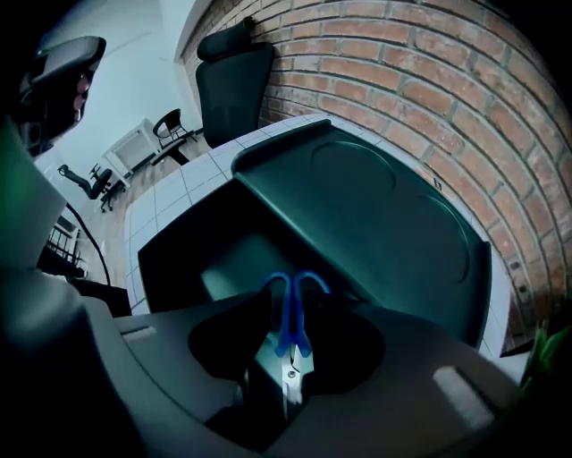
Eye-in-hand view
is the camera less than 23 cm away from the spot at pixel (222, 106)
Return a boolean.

False

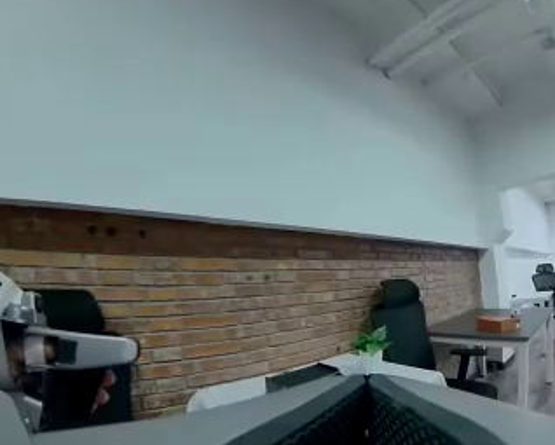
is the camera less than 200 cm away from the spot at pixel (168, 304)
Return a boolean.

True

